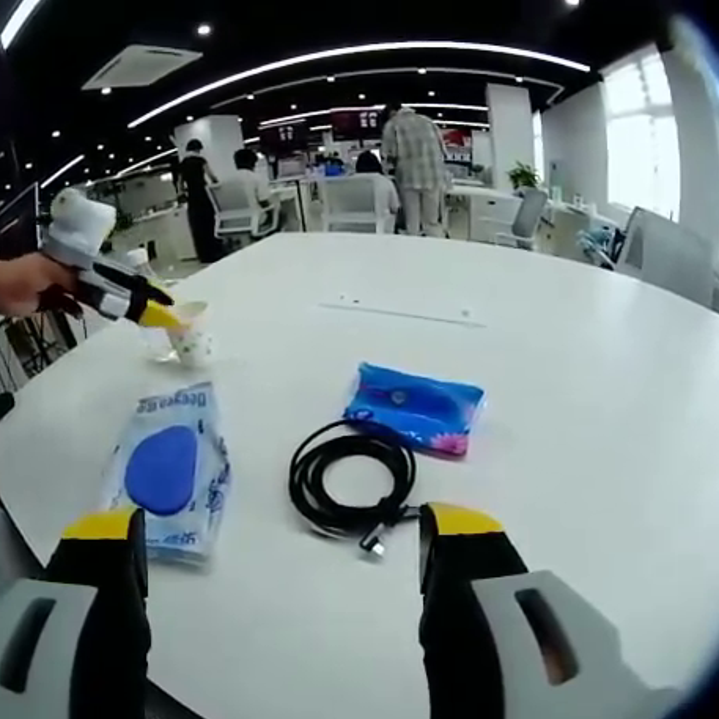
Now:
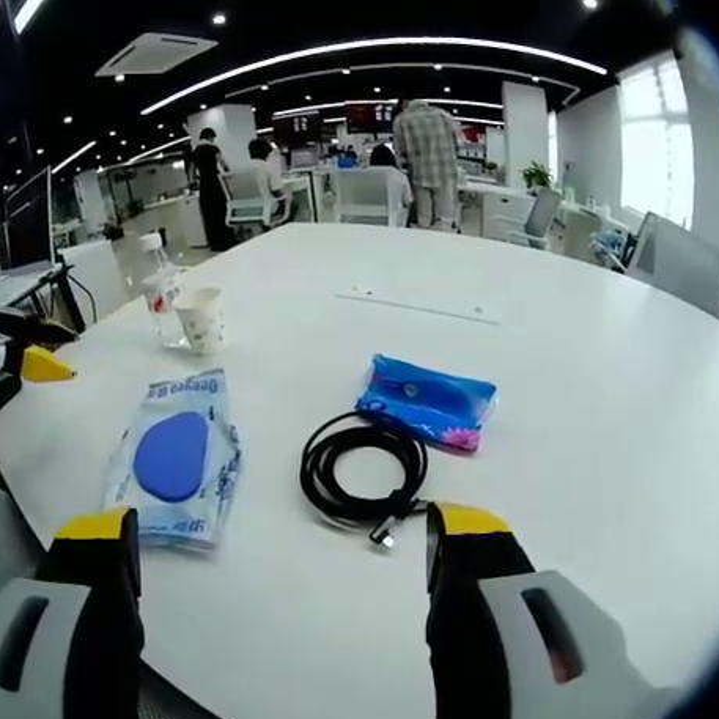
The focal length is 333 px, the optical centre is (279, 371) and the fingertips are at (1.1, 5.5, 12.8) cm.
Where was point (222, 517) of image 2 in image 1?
[213, 529]
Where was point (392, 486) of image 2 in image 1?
[381, 494]
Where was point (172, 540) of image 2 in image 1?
[163, 552]
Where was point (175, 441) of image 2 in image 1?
[165, 455]
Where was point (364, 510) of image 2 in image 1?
[353, 518]
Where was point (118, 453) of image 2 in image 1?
[110, 468]
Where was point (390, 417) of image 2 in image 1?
[378, 425]
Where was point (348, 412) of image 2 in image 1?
[335, 422]
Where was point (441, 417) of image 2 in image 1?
[429, 423]
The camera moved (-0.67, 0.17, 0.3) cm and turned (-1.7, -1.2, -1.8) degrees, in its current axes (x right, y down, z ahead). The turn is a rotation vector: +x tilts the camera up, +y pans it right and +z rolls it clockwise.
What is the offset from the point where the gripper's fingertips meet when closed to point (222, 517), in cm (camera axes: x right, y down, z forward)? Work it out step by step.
In image 1: (213, 529)
Lens distortion: too large to triangulate
Estimated depth ~ 24.6 cm
Right of the camera ~ -4.6 cm
Down from the camera ~ 11.8 cm
Offset = (right, down, depth) - fingertips = (-4.6, 11.8, 24.6) - (1.1, 5.5, 12.8) = (-5.7, 6.3, 11.8) cm
Would the fingertips close on that exact spot? no
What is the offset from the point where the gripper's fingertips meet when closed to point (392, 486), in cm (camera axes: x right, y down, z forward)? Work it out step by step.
In image 1: (381, 494)
Lens distortion: small
Corrected for the turn = (381, 494) rotated by (1.7, 1.2, 1.8) degrees = (384, 487)
Parallax in x = 384 - 392 = -8 px, too small to triangulate
Estimated depth ~ 24.9 cm
Right of the camera ~ 9.2 cm
Down from the camera ~ 9.5 cm
Offset = (right, down, depth) - fingertips = (9.2, 9.5, 24.9) - (1.1, 5.5, 12.8) = (8.1, 4.0, 12.1) cm
Would the fingertips close on that exact spot? no
